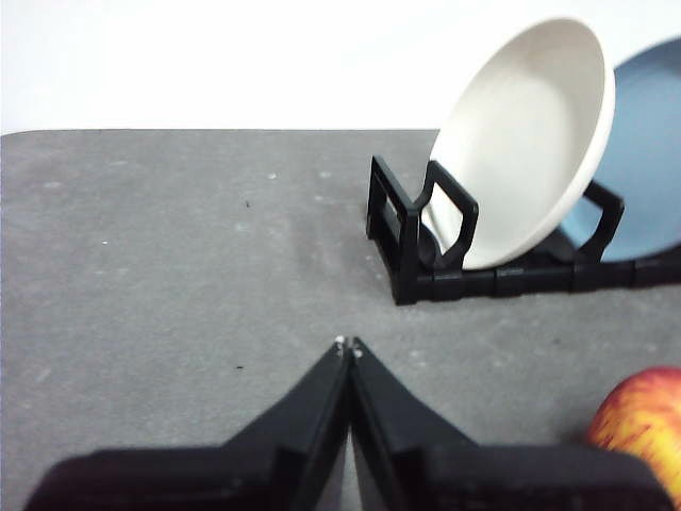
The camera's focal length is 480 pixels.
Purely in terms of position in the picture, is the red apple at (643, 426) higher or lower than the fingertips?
Lower.
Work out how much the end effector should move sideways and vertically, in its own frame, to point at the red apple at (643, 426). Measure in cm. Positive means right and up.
[+11.6, -6.0]
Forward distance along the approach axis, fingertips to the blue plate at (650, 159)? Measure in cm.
31.3
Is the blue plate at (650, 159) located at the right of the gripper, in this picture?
Yes.
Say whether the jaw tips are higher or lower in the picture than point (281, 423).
Higher.
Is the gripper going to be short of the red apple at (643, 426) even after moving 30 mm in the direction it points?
Yes.
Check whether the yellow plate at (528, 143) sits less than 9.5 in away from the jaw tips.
No.
